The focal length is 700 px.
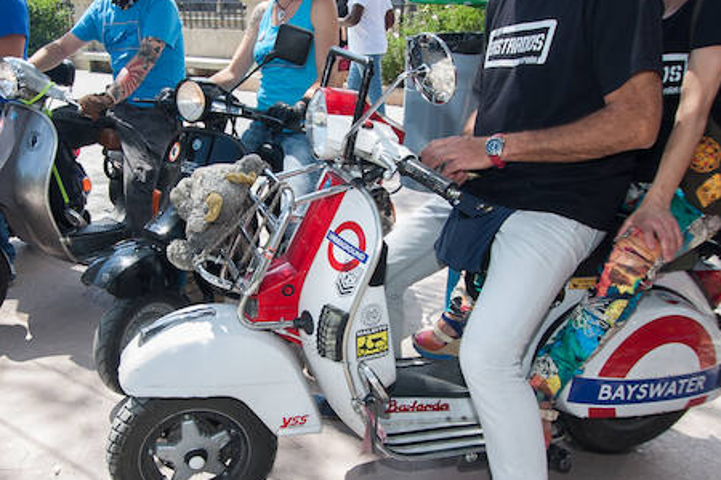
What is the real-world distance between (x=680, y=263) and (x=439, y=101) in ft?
3.47

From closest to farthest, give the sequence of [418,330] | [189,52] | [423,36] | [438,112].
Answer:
[423,36] < [418,330] < [438,112] < [189,52]

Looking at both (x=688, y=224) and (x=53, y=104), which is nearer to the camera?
(x=688, y=224)

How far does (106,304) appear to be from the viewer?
12.9 ft

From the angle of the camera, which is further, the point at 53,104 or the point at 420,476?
the point at 53,104

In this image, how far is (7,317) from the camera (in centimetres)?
368

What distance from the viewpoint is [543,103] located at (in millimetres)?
2025

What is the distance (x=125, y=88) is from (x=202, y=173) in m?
1.49

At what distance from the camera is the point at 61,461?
99.1 inches

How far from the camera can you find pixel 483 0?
275 inches

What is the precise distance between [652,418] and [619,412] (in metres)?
0.37

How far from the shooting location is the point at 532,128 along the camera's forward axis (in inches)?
81.1

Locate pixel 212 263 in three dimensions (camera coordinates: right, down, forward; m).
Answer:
(-0.53, 0.08, 2.43)

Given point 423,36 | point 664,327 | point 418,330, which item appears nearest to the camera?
point 423,36

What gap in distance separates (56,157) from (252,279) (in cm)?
196

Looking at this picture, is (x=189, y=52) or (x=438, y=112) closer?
(x=438, y=112)

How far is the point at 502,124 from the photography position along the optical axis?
210cm

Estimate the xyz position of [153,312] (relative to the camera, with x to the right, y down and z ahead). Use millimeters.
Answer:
(-867, 303, 2836)

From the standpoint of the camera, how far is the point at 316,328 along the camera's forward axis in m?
2.21

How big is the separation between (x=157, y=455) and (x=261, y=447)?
0.34 metres

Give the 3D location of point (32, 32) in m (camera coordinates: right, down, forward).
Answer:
(-8.13, -5.17, 16.32)

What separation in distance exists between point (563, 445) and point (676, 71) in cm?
130

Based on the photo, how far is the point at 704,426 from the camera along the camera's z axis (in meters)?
3.14
